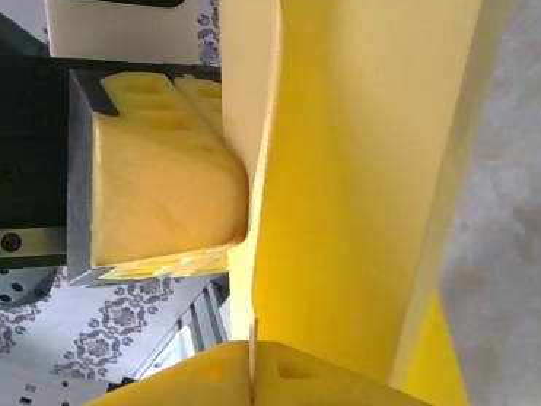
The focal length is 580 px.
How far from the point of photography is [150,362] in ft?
2.70

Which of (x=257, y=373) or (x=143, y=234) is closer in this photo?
(x=257, y=373)

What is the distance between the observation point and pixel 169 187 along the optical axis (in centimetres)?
11.6

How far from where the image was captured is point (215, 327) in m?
0.73

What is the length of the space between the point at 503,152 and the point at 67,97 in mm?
431

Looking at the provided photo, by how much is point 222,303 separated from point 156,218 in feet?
2.18

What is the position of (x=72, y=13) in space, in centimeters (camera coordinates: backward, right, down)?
(-16.7, -6.0, -5.7)

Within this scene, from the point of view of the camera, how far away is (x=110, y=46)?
176mm

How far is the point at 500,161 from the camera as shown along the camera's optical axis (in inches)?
19.86

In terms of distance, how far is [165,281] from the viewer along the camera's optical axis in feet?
2.61

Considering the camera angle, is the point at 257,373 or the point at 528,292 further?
the point at 528,292

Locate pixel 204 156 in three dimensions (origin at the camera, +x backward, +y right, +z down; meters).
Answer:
(-0.115, -0.013, -0.009)

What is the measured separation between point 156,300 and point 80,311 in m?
0.10

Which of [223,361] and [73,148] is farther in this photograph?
[73,148]

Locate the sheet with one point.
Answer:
(362,120)

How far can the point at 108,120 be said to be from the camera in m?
0.12

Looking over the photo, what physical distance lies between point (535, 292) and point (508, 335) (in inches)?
1.39

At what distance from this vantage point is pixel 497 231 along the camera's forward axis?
0.47 m
